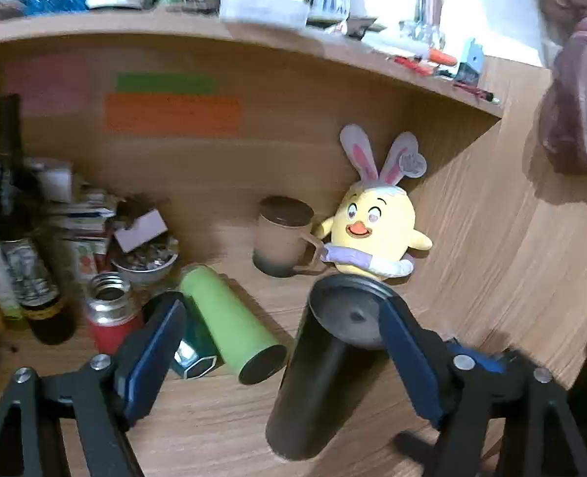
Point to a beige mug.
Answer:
(282,236)

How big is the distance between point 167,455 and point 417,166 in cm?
56.9

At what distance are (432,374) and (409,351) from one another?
16mm

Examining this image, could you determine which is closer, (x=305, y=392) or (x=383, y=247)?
(x=305, y=392)

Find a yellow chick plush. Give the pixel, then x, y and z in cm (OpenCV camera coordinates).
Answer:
[376,234], at (13.6, -0.6, 48.5)

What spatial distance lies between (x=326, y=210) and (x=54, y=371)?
1.774 feet

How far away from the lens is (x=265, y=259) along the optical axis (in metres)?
0.503

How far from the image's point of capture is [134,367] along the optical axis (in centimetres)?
7.2

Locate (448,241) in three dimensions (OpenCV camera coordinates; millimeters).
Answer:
(271, 8, 476)

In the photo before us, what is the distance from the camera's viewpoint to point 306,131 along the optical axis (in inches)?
19.21

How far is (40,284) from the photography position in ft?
0.776

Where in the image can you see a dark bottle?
[23, 239]

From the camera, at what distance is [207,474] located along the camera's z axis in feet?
0.710

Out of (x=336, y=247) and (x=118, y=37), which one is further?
(x=336, y=247)

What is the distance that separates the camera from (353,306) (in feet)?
0.574

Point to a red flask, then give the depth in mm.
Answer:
(111, 317), 229 mm

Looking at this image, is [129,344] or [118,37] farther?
[118,37]

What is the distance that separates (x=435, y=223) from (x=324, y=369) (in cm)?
42.5

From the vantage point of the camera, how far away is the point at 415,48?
28.7 cm

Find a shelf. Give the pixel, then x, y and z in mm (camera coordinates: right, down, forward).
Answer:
(233, 38), at (-43, -148, 185)

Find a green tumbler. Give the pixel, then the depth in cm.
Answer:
(233, 332), 32.4 cm

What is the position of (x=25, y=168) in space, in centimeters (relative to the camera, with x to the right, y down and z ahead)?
(-26.5, -6.6, 20.3)

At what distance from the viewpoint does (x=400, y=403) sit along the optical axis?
33.2cm
